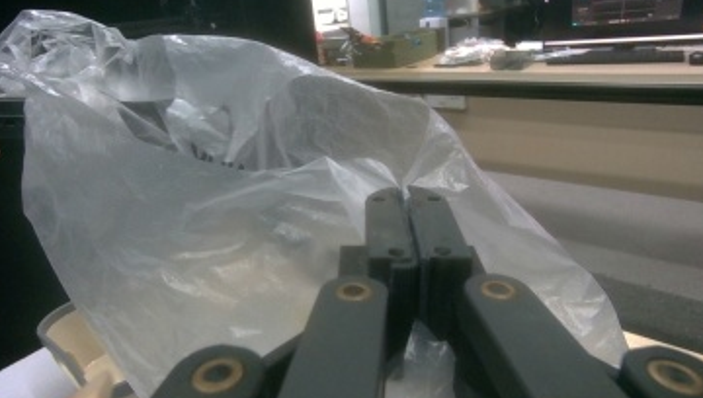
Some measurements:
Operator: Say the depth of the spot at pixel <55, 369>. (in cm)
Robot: 53.1
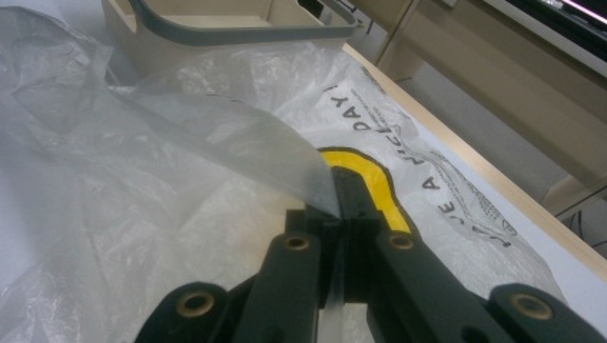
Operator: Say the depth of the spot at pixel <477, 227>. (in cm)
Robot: 32.0
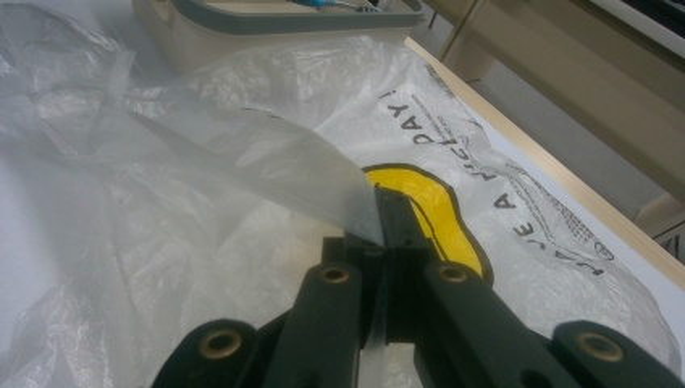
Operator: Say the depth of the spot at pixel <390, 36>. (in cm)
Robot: 36.5
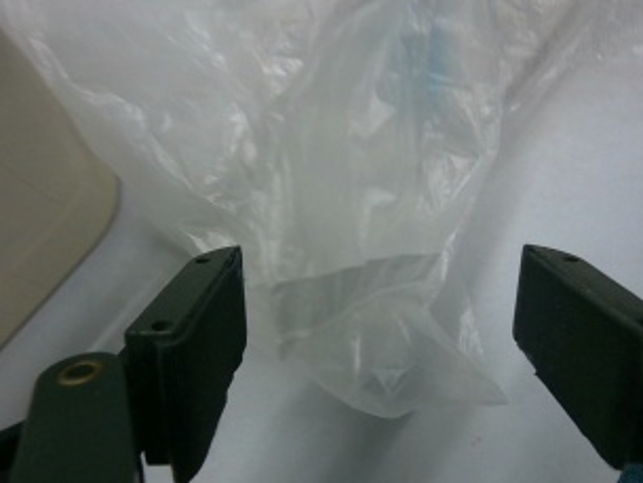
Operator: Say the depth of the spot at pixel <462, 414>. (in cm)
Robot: 12.8
